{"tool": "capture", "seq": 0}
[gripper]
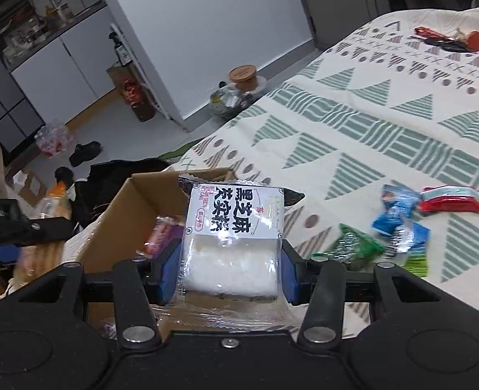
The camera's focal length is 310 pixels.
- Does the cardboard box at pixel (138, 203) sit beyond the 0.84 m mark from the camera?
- No.
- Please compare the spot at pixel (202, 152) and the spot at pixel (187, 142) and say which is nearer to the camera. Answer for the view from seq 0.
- The spot at pixel (202, 152).
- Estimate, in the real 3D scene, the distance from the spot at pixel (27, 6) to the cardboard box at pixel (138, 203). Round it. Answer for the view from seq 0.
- About 2.80 m.
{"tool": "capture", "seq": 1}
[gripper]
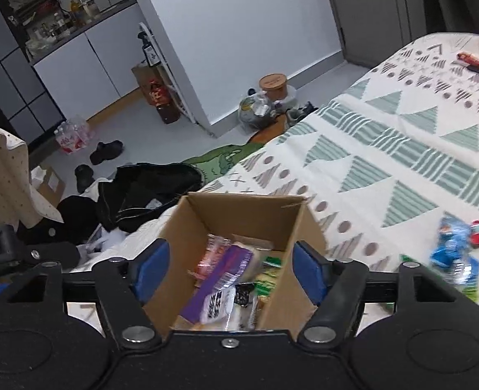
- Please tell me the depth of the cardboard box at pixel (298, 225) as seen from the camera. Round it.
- About 0.27 m.
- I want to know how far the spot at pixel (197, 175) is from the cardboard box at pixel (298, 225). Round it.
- About 0.95 m.
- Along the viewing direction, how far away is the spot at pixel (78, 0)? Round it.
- About 2.07 m.
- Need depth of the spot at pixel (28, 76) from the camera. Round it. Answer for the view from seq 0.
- About 1.87 m.
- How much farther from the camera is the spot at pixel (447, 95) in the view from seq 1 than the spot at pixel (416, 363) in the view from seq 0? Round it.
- 0.39 m.
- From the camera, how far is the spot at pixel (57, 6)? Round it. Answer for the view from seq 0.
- About 1.99 m.
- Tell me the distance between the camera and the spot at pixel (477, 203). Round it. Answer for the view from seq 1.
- About 0.30 m.
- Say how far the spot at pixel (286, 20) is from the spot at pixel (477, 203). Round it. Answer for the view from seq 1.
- About 1.40 m.
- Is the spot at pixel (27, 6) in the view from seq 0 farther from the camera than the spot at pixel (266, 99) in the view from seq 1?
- Yes.
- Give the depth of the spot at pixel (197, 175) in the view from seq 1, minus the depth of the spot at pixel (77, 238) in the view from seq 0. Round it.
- 0.72 m.
